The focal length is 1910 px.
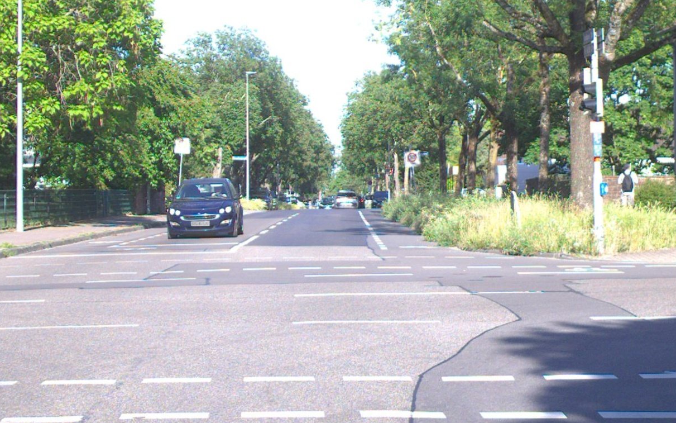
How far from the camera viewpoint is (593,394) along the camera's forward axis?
41.6ft

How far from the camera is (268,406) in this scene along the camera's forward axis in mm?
11929

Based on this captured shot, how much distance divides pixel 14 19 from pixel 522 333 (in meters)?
36.2

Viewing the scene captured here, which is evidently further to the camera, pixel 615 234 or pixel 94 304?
pixel 615 234

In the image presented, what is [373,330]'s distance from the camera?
1773cm

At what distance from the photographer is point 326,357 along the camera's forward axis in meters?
15.1

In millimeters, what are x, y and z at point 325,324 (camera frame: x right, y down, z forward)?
(-119, 1091, 18604)

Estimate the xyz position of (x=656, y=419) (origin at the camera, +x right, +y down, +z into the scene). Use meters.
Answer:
(1.90, 1.24, 11.41)

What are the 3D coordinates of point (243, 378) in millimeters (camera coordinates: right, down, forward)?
(-677, 1178, 13684)

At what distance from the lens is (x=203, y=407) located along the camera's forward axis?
39.2 ft

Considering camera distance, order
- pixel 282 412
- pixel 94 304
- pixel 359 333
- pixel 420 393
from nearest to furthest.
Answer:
1. pixel 282 412
2. pixel 420 393
3. pixel 359 333
4. pixel 94 304

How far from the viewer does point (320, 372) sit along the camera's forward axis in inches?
552

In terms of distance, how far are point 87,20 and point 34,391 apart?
135 feet

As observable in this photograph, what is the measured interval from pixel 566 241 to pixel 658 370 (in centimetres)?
1950

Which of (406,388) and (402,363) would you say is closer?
(406,388)

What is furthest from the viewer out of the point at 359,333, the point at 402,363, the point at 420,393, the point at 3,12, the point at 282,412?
the point at 3,12

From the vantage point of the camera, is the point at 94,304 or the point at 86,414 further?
the point at 94,304

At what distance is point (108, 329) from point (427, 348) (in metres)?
3.99

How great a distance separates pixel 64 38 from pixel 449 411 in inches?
1749

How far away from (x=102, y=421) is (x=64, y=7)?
43020 millimetres

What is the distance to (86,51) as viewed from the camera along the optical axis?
54.9 metres

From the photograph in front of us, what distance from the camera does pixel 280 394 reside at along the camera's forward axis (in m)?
12.6

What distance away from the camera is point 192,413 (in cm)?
1164
